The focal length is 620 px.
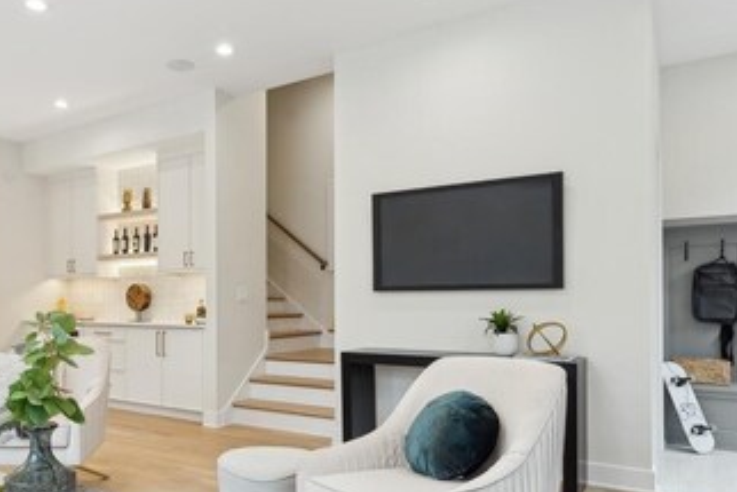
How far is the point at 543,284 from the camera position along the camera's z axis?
13.1 ft

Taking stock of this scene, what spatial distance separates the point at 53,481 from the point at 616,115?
355 centimetres

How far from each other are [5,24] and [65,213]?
3238 mm

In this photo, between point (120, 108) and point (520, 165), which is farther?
point (120, 108)

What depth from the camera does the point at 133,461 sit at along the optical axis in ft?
12.9

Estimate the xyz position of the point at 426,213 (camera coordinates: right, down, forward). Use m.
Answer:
(0.36, -0.20, 4.40)

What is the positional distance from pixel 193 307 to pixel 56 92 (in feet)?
7.96

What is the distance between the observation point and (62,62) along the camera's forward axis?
15.5 feet

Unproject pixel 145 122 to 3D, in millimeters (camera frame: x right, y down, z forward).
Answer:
(-2188, -1185, 5892)

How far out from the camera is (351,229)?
4.69 m

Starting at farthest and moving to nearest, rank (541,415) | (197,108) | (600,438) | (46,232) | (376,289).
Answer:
(46,232)
(197,108)
(376,289)
(600,438)
(541,415)

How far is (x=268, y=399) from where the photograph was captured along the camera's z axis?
549 centimetres

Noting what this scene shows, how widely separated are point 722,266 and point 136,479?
14.6 feet

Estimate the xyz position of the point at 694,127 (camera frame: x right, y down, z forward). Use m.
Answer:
(2.39, -0.85, 5.27)

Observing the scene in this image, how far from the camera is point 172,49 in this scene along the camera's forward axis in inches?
182

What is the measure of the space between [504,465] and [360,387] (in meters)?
2.38

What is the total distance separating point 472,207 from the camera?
14.0ft

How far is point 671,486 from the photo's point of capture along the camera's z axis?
151 inches

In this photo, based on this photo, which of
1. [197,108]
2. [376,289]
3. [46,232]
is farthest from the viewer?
[46,232]

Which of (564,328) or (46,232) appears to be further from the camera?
(46,232)

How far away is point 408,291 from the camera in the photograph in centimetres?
442

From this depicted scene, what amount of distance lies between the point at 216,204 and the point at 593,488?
11.8 feet

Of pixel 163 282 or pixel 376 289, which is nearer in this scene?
pixel 376 289
